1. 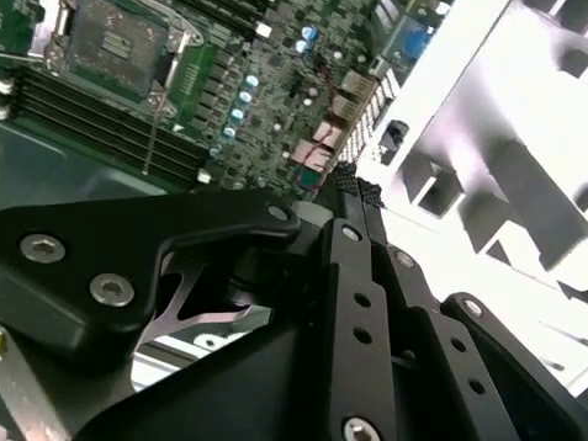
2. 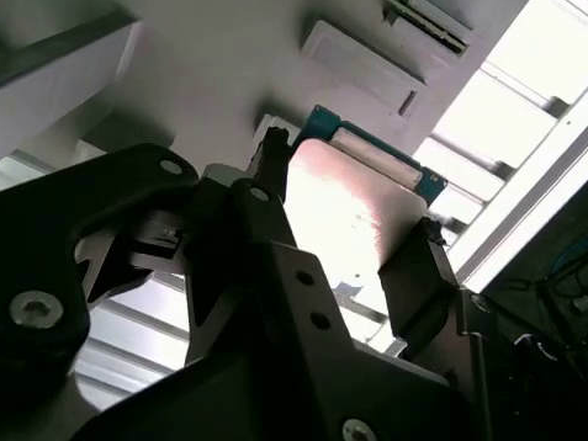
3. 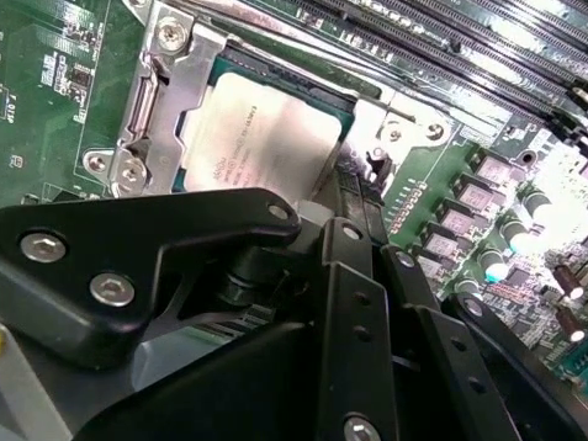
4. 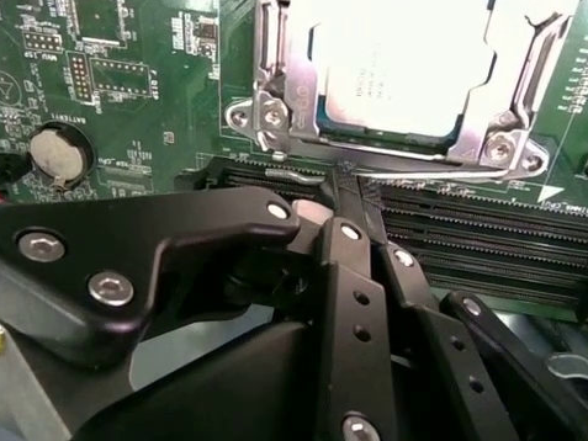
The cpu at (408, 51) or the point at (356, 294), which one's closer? The point at (356, 294).
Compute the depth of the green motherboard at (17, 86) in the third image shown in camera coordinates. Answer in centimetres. I'd say 15.1 cm.
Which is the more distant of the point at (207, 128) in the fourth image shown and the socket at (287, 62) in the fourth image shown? My answer is the point at (207, 128) in the fourth image shown.
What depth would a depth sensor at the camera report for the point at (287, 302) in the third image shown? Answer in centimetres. Approximately 10.7 cm.
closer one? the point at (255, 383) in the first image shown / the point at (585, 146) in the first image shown The point at (255, 383) in the first image shown is in front.
